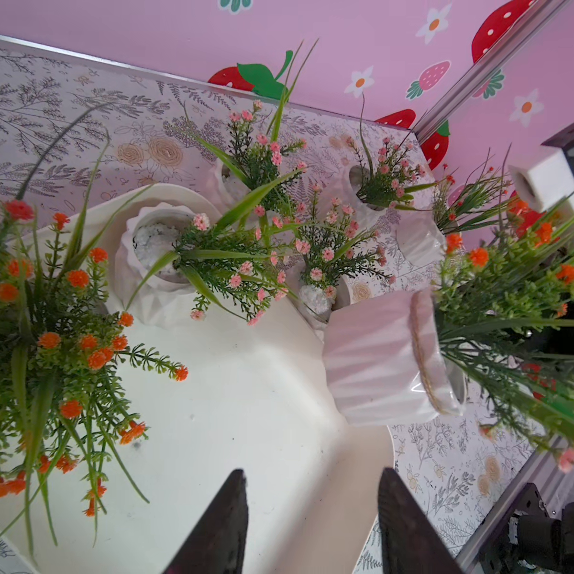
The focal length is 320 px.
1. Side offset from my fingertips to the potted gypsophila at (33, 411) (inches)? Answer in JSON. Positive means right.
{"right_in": -5.5}
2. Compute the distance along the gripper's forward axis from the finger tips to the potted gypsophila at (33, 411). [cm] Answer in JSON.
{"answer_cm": 5.4}
